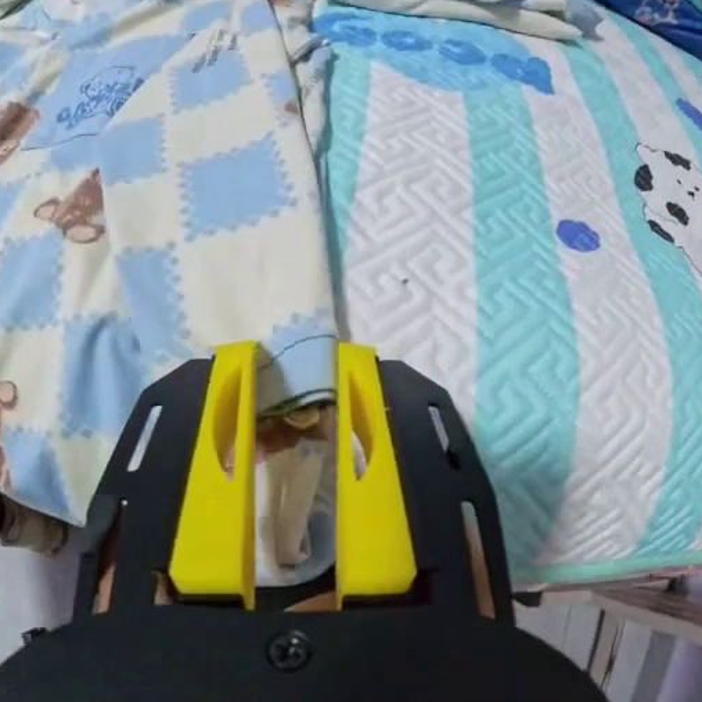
**Question:** distance camera pixel [515, 366]
Give it in inches.
**Answer:** 7.9 in

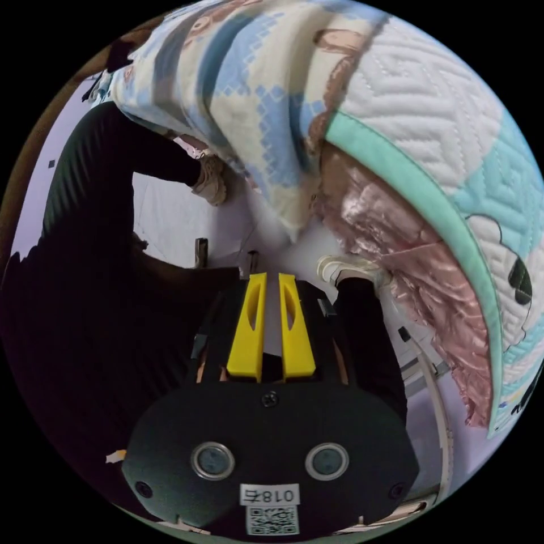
**Question:** distance camera pixel [409, 249]
Give it in inches.
**Answer:** 4.3 in

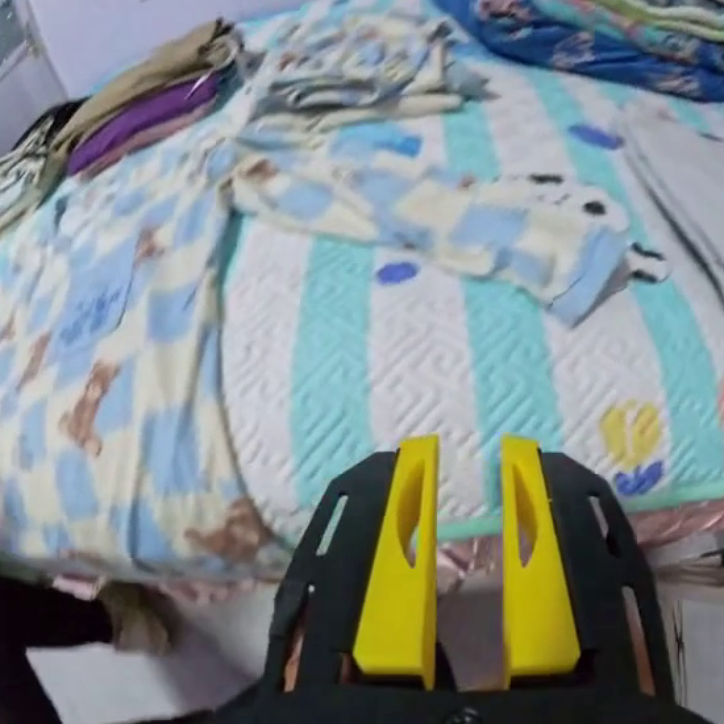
**Question:** distance camera pixel [179, 632]
Give it in inches.
**Answer:** 28.1 in

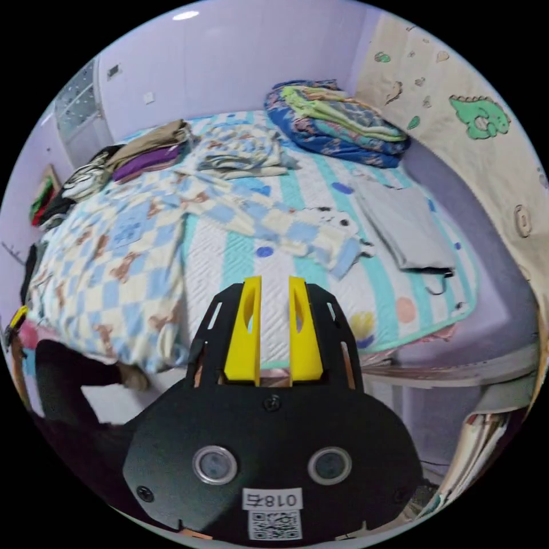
**Question:** distance camera pixel [379, 307]
Give it in inches.
**Answer:** 11.3 in

